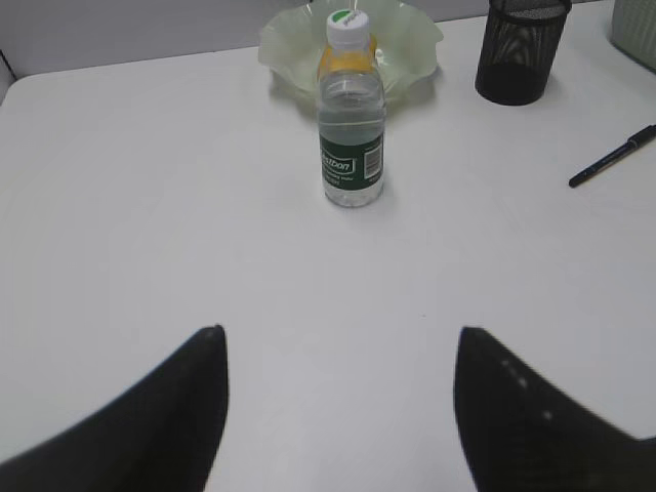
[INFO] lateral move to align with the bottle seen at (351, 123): Right 14mm.
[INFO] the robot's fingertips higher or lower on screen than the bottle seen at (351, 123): Lower.
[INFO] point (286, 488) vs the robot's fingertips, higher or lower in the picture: Lower.
